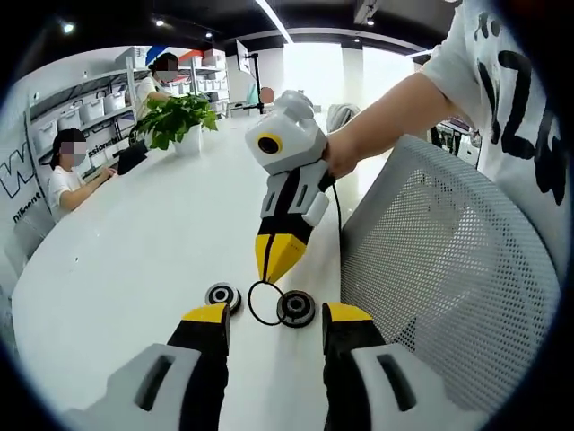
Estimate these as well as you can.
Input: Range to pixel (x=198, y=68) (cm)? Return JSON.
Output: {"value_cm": 238.8}
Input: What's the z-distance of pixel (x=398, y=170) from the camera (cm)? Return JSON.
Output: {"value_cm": 21.8}
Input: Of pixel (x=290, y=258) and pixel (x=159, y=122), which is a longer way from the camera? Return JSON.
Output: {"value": "pixel (x=159, y=122)"}
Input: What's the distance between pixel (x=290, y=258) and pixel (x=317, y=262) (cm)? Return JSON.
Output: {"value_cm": 10.5}
